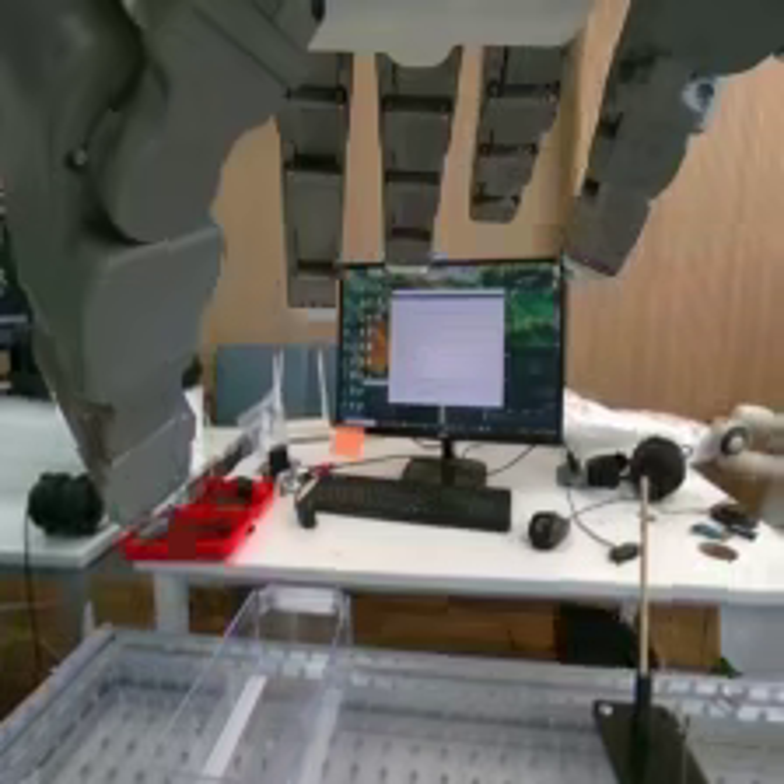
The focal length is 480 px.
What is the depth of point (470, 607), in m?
2.057
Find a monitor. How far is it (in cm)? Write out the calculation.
Pixel: (449, 351)
Opposite edges: (341, 351), (561, 351)
Apparent span = 561 - 341 = 220 px
Physical span ~ 52.1 cm
Depth = focal length * physical span / apparent span = 480 * 52.1 / 220 = 113.7 cm
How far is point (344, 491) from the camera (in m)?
1.054
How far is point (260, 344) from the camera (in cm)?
277.8
